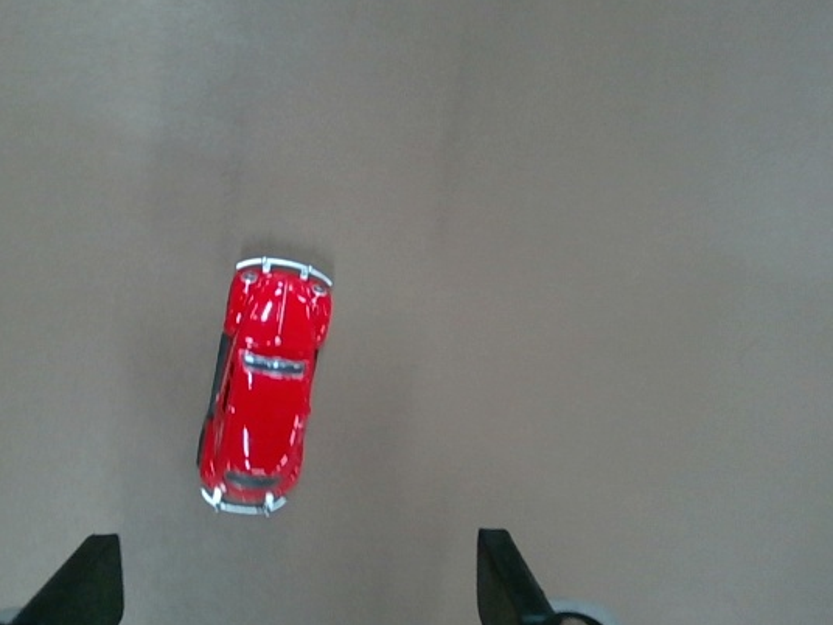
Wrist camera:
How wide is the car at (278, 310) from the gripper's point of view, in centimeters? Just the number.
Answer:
4.3
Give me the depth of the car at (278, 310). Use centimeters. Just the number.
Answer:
25.2
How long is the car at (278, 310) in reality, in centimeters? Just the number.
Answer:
11.9
